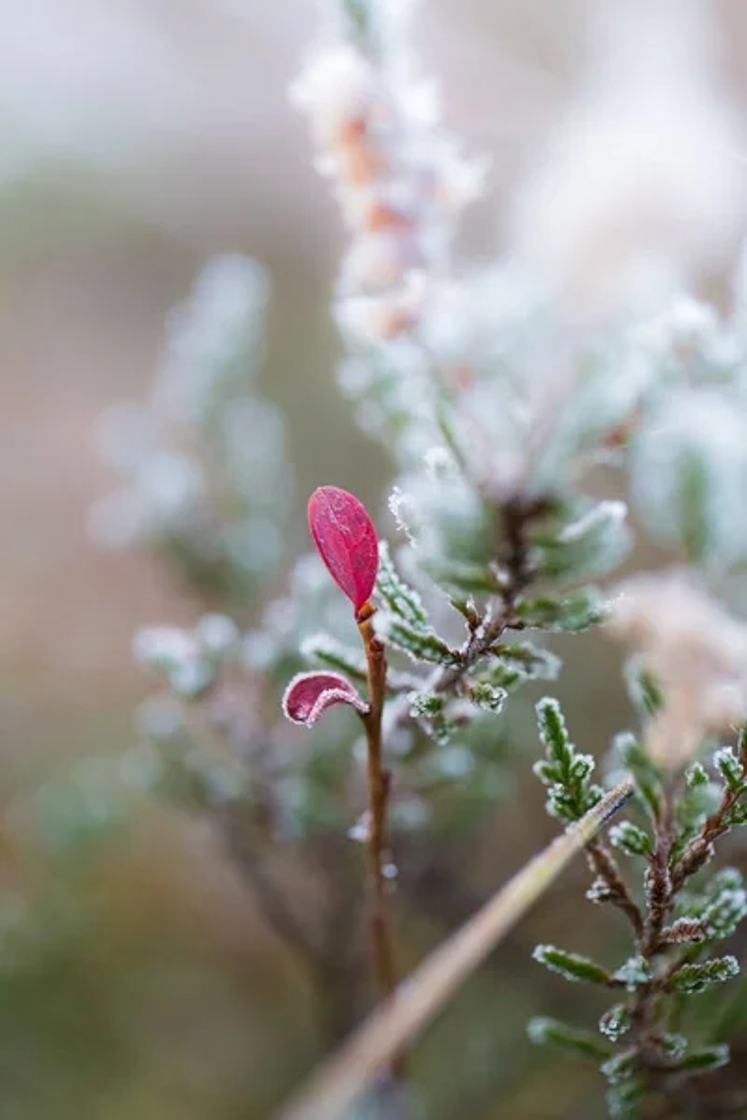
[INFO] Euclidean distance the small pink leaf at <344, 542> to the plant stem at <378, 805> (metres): 0.028
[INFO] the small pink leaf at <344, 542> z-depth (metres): 0.145
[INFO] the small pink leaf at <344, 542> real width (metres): 0.005
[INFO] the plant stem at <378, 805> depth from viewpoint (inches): 6.2
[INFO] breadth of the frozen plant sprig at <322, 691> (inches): 0.4
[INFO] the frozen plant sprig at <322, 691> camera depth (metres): 0.147
